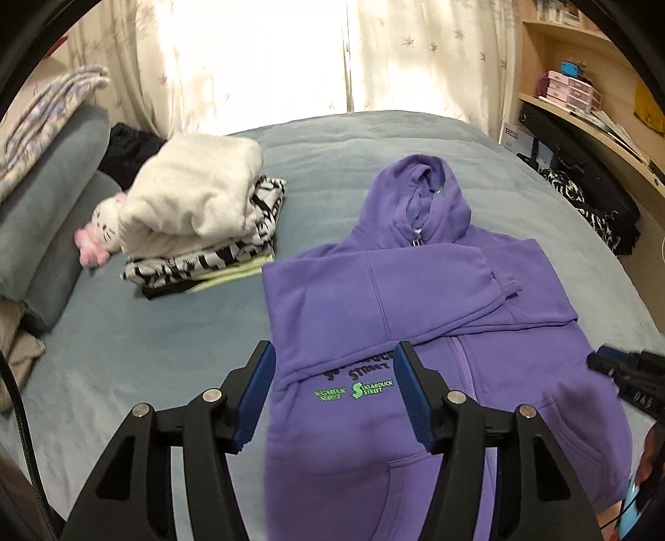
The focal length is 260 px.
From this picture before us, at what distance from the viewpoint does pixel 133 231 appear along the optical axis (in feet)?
0.961

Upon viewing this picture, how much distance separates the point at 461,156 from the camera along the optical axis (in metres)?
0.659

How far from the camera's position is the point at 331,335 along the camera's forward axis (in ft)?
1.000

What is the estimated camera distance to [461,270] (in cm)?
34.3

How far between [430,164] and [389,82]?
79.7 cm

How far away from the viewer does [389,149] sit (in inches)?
26.82

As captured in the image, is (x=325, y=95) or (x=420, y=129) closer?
(x=420, y=129)

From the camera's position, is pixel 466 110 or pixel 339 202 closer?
pixel 339 202

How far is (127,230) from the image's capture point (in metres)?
0.284

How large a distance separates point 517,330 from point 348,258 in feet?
0.906

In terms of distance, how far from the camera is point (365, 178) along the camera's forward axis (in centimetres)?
56.7

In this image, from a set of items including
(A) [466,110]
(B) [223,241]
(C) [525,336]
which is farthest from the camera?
(A) [466,110]

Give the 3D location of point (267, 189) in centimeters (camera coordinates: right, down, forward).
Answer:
(-12.3, -18.1, 46.3)

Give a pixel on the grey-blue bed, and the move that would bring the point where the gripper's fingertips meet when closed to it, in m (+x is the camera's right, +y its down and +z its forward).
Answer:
[146,346], offset (-0.286, 0.063, 0.183)

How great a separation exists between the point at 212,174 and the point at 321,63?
97.6 centimetres

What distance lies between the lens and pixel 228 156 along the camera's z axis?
0.394m

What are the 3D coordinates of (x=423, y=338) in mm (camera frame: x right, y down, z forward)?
(110, 67, 287)

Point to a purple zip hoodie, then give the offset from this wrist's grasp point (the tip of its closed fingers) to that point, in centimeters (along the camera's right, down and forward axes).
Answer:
(420, 300), offset (11.6, -1.2, 18.8)

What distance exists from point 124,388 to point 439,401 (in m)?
0.405
